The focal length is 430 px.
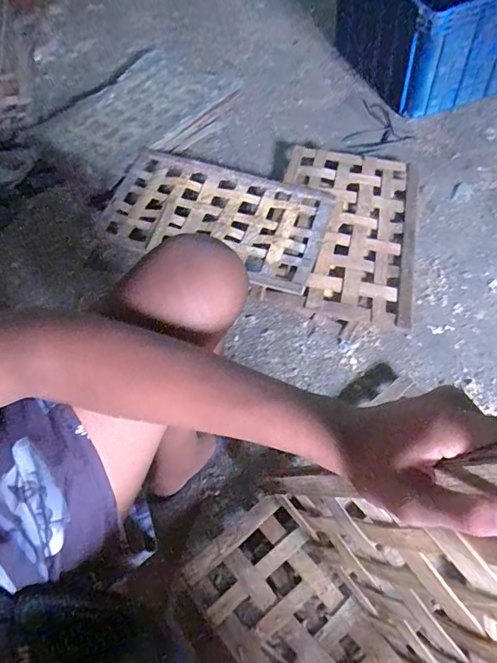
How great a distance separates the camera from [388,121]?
1306 mm

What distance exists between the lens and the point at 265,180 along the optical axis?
1.098 meters

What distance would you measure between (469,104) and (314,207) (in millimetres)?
677

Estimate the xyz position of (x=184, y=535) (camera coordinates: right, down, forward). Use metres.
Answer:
(-0.109, 0.343, 0.732)

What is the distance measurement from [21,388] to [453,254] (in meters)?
0.990

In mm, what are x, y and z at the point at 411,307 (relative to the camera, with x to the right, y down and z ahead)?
(354, -53, 941)

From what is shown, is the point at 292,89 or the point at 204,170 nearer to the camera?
the point at 204,170

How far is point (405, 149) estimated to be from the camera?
122.1 centimetres

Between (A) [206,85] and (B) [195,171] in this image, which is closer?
(B) [195,171]

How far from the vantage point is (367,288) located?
954 mm

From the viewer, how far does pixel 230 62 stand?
55.59 inches

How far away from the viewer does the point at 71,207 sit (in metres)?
1.109

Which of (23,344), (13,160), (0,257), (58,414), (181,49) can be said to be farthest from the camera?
(181,49)

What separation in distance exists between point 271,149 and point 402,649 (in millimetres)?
1160

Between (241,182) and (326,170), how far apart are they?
227 millimetres

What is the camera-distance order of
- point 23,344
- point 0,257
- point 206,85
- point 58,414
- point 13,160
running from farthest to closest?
point 206,85, point 13,160, point 0,257, point 58,414, point 23,344

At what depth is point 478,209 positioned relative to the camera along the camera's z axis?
1.101m

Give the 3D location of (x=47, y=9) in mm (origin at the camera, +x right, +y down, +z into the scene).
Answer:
(-659, -1056, 1424)

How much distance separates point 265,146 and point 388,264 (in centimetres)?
53.0

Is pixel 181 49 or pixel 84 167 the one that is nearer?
pixel 84 167

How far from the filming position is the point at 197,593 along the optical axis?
657 millimetres

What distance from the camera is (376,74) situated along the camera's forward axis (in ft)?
4.435

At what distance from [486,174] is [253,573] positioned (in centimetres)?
113.8
